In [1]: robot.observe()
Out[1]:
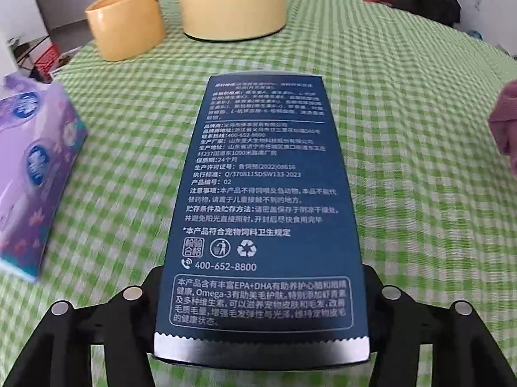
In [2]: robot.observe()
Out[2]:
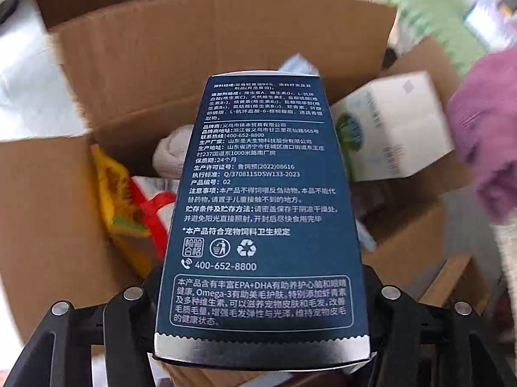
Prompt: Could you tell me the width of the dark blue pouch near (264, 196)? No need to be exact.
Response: 6 cm, roughly.

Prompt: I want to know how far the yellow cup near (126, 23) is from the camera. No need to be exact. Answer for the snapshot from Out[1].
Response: It's roughly 24 cm from the lens.

